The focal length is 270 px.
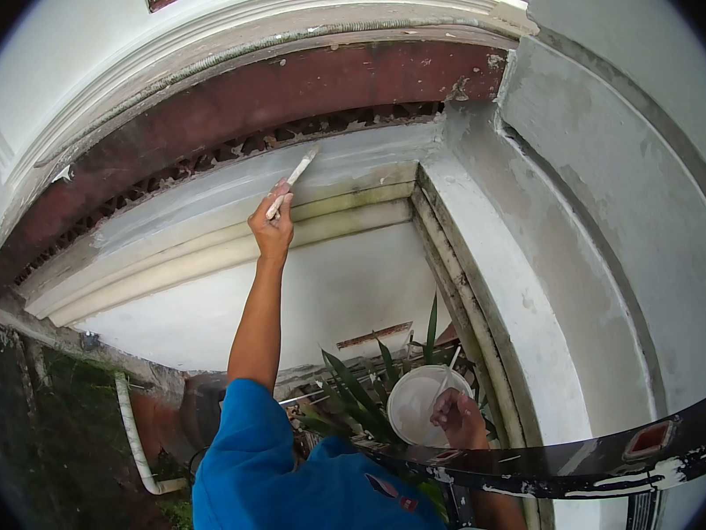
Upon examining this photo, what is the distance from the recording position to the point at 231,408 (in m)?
0.289

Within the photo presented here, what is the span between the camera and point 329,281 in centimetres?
112.3

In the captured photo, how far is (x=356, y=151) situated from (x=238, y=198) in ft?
0.939

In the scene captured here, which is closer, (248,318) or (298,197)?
(248,318)

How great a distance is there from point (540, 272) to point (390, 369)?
0.683m

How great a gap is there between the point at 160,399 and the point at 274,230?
184.1cm

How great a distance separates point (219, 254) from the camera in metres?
0.724

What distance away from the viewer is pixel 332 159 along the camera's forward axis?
58.2cm

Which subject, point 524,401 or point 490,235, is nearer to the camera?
point 524,401

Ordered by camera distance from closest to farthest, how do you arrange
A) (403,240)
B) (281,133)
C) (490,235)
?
(490,235)
(281,133)
(403,240)

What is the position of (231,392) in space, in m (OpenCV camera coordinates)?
(-0.171, 0.179, 0.324)

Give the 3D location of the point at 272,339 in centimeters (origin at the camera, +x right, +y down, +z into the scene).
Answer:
(-13.1, 12.0, 41.6)

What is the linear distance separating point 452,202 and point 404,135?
0.203m

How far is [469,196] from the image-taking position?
51.4cm

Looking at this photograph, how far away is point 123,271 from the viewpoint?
613 mm

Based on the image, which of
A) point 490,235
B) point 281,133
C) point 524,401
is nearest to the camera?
point 524,401

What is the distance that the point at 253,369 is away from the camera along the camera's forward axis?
1.239 ft

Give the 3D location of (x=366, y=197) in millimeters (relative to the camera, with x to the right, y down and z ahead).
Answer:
(34, -168, 656)

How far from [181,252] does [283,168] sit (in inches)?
14.87

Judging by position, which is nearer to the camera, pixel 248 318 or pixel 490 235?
pixel 248 318

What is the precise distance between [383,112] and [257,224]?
1.181ft

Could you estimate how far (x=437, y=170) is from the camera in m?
0.562

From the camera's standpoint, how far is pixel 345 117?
506 mm
